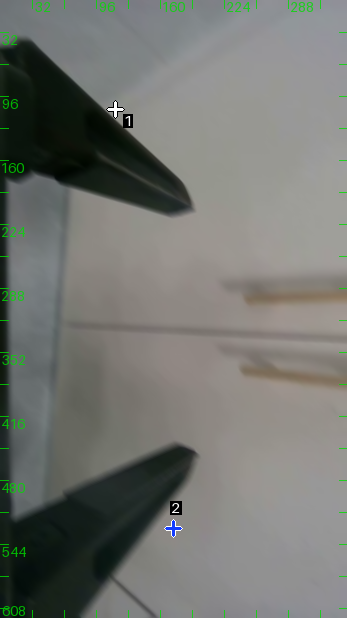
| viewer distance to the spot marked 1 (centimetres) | 59.1 |
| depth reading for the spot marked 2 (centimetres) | 44.4 |
